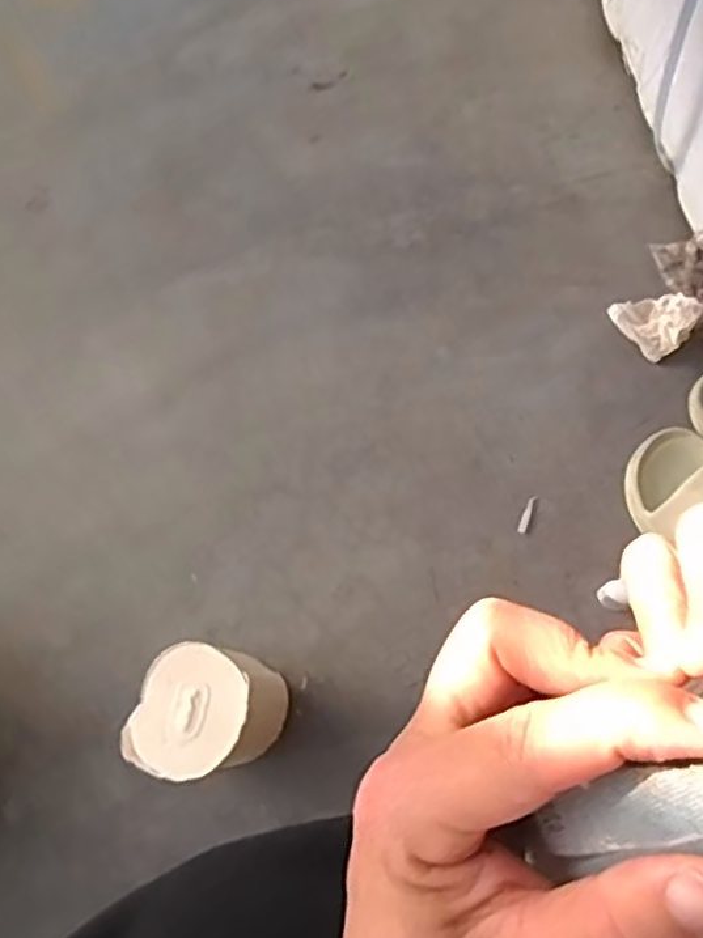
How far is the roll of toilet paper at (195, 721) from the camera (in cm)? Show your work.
Endpoints: (127, 717), (288, 716)
Physical span ≈ 12.6 cm
Apparent span = sqrt((288 - 127)^2 + (717 - 716)^2) = 161 px
Focal length ≈ 820 px
Distance from the camera = focal length * physical span / apparent span = 820 * 12.6 / 161 = 64.2 cm
